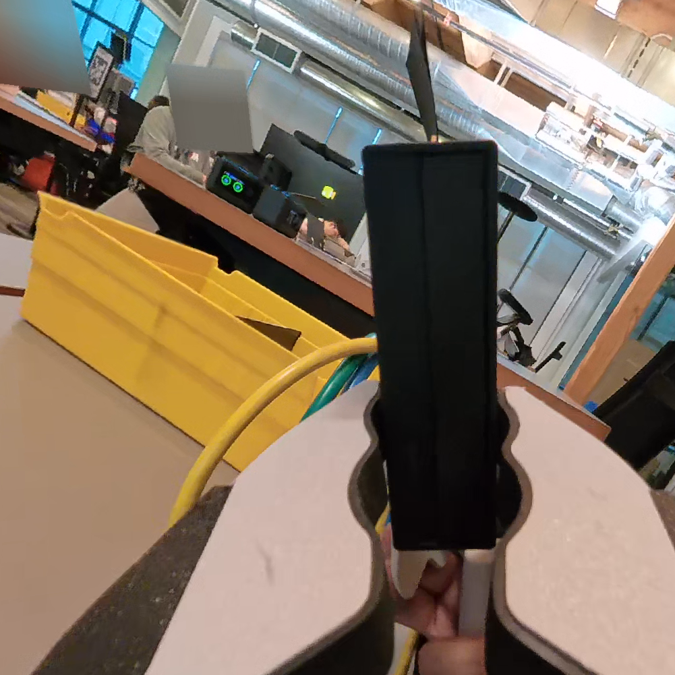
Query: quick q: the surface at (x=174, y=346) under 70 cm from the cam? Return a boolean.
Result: True
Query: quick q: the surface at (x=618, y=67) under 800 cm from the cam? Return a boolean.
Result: True
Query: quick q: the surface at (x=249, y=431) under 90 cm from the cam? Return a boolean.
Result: True
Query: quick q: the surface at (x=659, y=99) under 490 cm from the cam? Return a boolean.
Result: True
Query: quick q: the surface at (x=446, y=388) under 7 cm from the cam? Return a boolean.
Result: False
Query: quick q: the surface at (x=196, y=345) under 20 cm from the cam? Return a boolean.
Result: False
